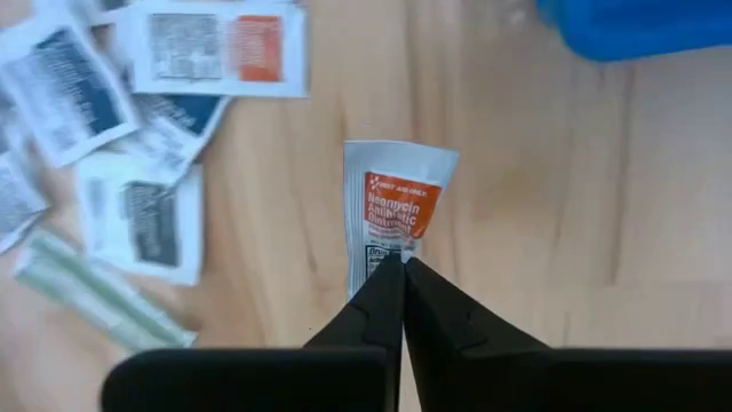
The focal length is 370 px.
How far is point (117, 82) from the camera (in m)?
0.14
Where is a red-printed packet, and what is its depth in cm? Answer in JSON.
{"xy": [397, 172], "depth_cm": 10.6}
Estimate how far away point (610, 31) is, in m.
0.11
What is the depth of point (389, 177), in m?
0.11
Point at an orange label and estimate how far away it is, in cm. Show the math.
Pixel: (400, 199)
Edge pixels: (393, 228), (404, 180)
Apparent size = sqrt((404 - 393)**2 + (228 - 180)**2) = 49 px
True size ~ 1.4 cm
Depth = focal length * true size / apparent size = 370 * 1.4 / 49 = 10.6 cm
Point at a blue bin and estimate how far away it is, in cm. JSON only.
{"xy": [613, 30], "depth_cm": 10.7}
